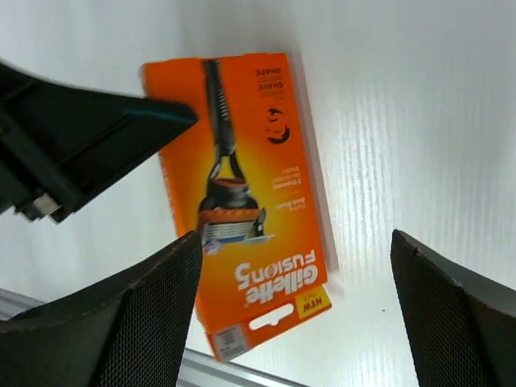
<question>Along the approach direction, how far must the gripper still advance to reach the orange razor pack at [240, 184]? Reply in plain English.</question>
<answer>The approach depth from the fingertips to the orange razor pack at [240, 184] is about 8.3 centimeters.</answer>
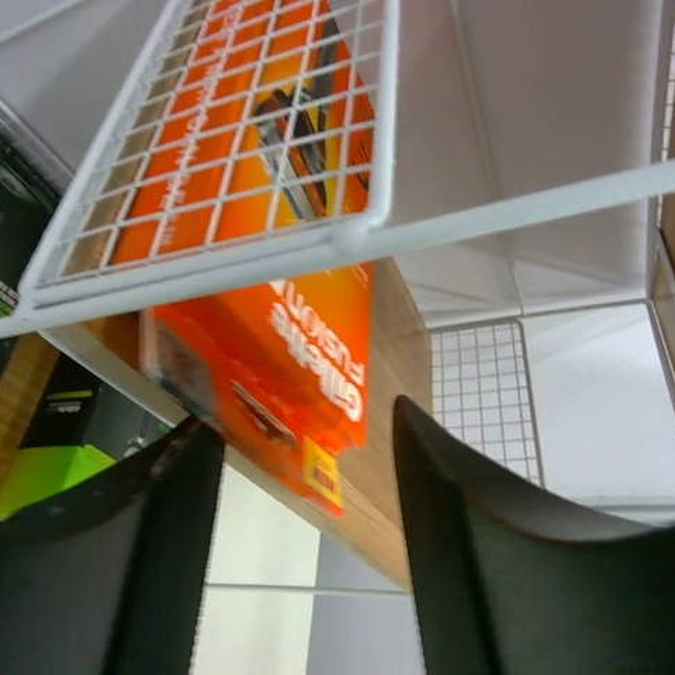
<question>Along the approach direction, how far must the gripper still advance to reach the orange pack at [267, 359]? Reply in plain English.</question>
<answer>The approach depth from the fingertips to the orange pack at [267, 359] is about 0.6 centimeters.</answer>
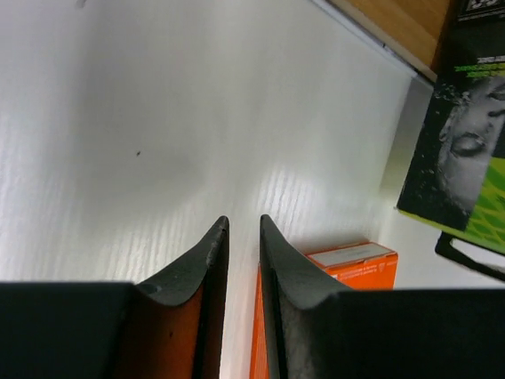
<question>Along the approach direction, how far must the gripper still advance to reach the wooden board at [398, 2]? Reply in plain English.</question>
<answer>The approach depth from the fingertips to the wooden board at [398, 2] is about 12.9 centimeters.</answer>
